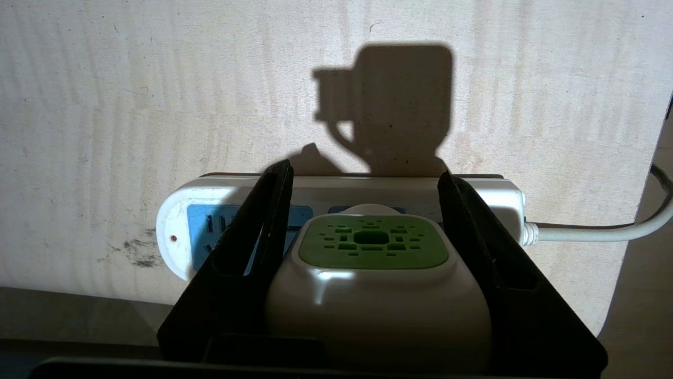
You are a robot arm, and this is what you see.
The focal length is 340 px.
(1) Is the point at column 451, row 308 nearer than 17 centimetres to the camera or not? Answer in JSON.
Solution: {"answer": true}
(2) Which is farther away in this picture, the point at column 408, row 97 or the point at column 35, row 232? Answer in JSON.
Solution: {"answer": "point at column 35, row 232"}
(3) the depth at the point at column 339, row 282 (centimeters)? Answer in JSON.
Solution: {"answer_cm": 7.5}
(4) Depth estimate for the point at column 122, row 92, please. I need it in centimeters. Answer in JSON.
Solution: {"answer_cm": 19.7}
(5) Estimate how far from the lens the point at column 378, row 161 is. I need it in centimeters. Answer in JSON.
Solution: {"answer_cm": 19.4}
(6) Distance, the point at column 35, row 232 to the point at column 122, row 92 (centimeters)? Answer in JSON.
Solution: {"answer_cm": 11.9}
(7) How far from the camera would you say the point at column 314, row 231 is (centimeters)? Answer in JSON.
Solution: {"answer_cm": 9.3}
